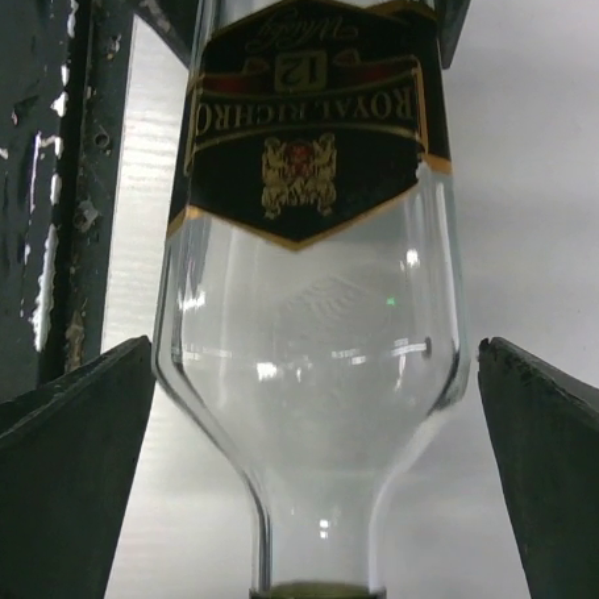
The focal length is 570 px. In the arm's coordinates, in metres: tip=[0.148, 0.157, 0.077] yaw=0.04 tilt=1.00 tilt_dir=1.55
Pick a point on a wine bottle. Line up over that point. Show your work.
Wine bottle: pixel (313, 361)
Going straight down, the gripper lands at: (314, 348)
Error right in the image ≈ -0.003 m
Error up in the image ≈ -0.003 m
Image right, in the arm's axes = (cos(yaw), sin(yaw)) = (cos(0.04), sin(0.04)) = (0.999, 0.040)
Image up, in the arm's axes = (-sin(yaw), cos(yaw)) = (-0.040, 0.999)
Move = error right × image right + error up × image up = -0.003 × (0.999, 0.040) + (-0.003) × (-0.040, 0.999) = (-0.003, -0.003) m
Goal = tip + move = (0.148, 0.157) + (-0.003, -0.003) = (0.145, 0.154) m
Length of the move = √((-0.003)² + (-0.003)²) = 0.004 m
Lined up before moving (within 0.02 m)? 0.004 < 0.02, so yes
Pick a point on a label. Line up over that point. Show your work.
Label: pixel (313, 128)
Going straight down, the gripper lands at: (314, 348)
Error right in the image ≈ -0.003 m
Error up in the image ≈ 0.047 m
Image right, in the arm's axes = (cos(yaw), sin(yaw)) = (cos(0.04), sin(0.04)) = (0.999, 0.040)
Image up, in the arm's axes = (-sin(yaw), cos(yaw)) = (-0.040, 0.999)
Move = error right × image right + error up × image up = -0.003 × (0.999, 0.040) + 0.047 × (-0.040, 0.999) = (-0.005, 0.047) m
Goal = tip + move = (0.148, 0.157) + (-0.005, 0.047) = (0.143, 0.204) m
Length of the move = √((-0.005)² + 0.047²) = 0.047 m
Lined up before moving (within 0.02 m)? 0.047 ≥ 0.02, so no
